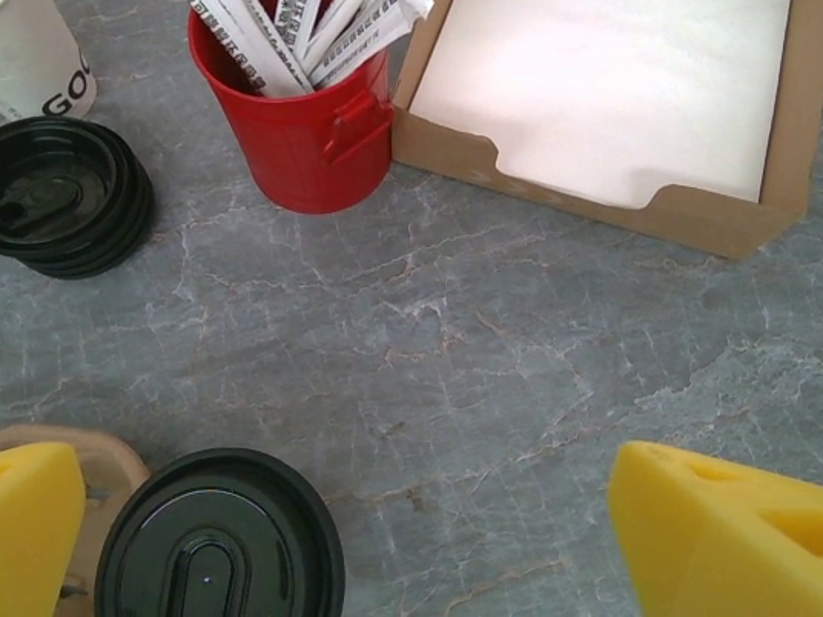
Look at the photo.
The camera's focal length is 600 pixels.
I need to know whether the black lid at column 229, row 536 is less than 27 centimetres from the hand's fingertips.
yes
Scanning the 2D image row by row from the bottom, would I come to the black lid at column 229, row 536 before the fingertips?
yes
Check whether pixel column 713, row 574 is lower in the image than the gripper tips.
yes
